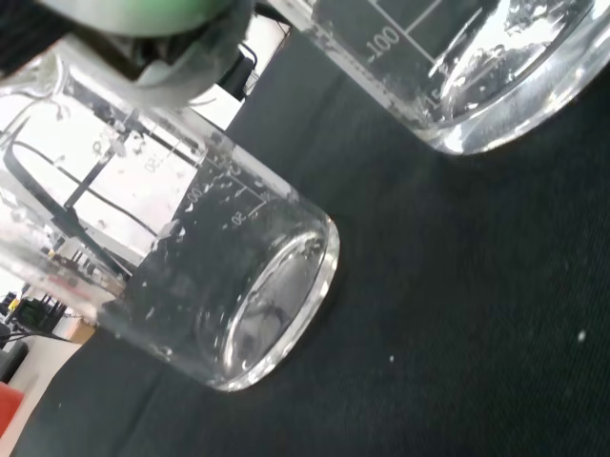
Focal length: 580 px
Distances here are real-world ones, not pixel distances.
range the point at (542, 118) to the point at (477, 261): 3.7 cm
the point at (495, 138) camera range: 13.6 cm
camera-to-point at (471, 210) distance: 13.1 cm
